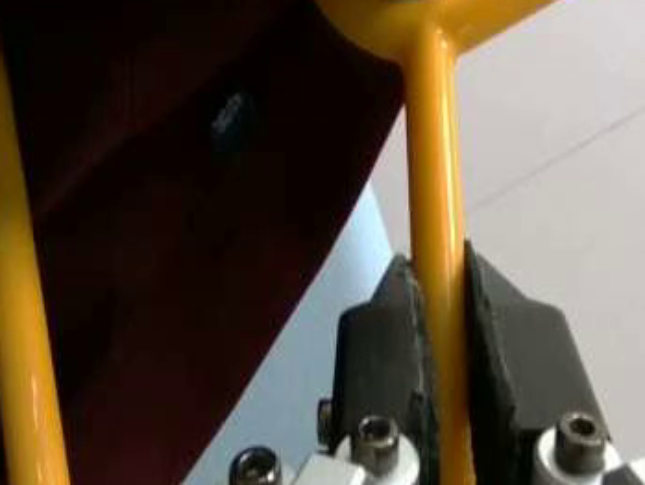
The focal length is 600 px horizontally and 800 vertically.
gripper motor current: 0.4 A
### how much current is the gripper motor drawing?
the gripper motor is drawing 0.4 A.

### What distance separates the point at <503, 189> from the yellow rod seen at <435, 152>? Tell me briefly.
approx 49.4cm

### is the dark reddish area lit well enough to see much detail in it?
no, it's very dark and most of the detail is lost.

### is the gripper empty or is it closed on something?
it's closed on a yellow bar.

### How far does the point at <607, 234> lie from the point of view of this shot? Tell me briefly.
The camera is 55.8cm from the point at <607, 234>.

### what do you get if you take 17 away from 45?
it's 28

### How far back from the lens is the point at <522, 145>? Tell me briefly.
I'd estimate 60.9cm.

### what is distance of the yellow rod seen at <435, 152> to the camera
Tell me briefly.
Roughly 13.6cm from the viewpoint.

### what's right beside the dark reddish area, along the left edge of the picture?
another yellow bar

